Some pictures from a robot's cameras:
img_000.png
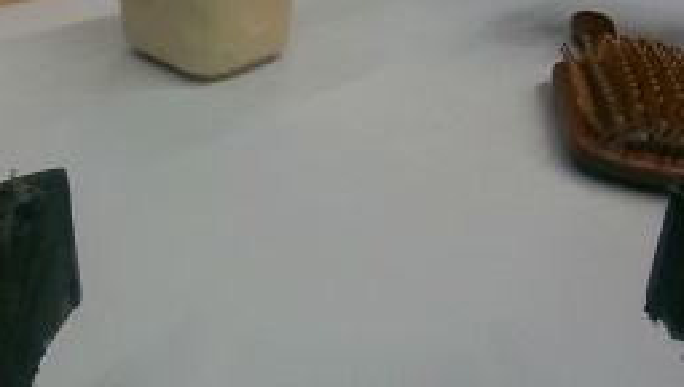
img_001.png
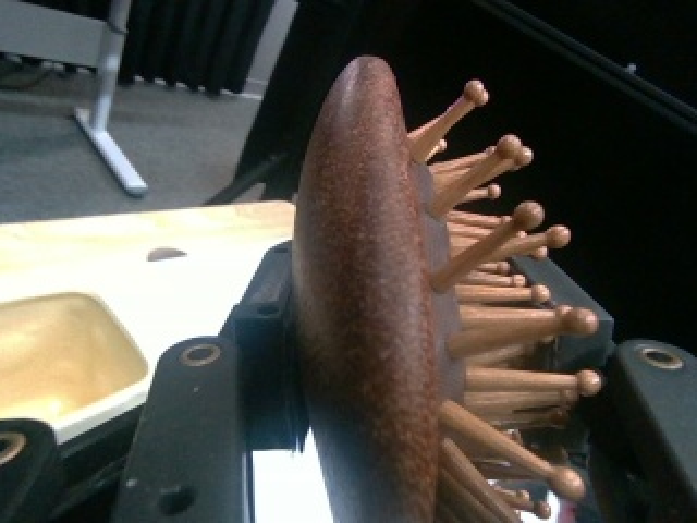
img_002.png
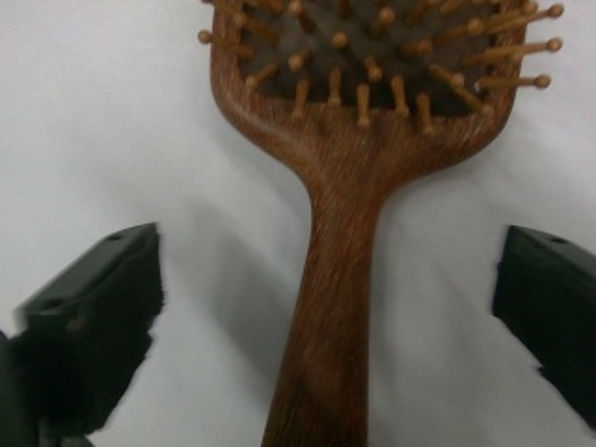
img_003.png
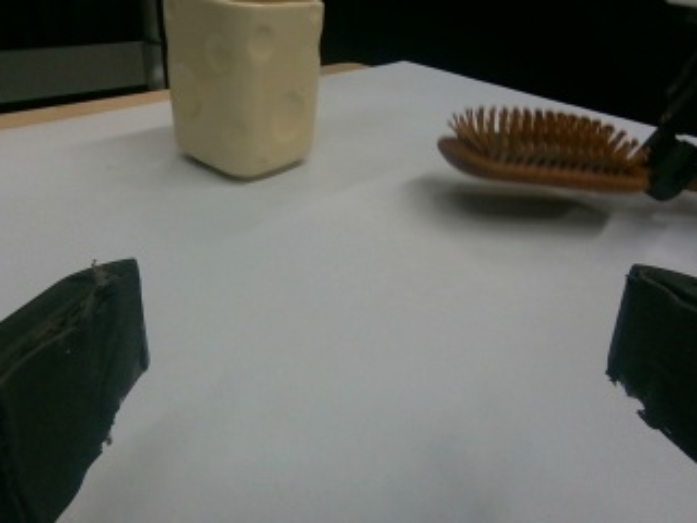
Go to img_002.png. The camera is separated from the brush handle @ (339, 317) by 0.105 metres.
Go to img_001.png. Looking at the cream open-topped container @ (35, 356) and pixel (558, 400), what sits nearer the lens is pixel (558, 400).
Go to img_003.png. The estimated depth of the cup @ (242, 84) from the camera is 0.279 metres.
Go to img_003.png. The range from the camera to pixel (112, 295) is 0.078 metres.
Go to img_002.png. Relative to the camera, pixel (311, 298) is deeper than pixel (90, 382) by 0.044 metres.
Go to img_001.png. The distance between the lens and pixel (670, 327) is 1.010 metres.
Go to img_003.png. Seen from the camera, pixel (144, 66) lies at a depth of 1.704 metres.
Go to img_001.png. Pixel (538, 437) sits 0.082 metres from the camera.
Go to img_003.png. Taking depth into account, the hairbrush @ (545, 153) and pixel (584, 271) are 0.074 metres apart.
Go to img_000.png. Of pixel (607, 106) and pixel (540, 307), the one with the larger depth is pixel (607, 106).
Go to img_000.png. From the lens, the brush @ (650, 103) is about 0.289 metres away.
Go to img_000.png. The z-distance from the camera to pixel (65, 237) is 0.084 metres.
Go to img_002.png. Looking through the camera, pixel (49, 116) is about 0.120 metres away.
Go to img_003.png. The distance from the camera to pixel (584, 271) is 0.279 metres.
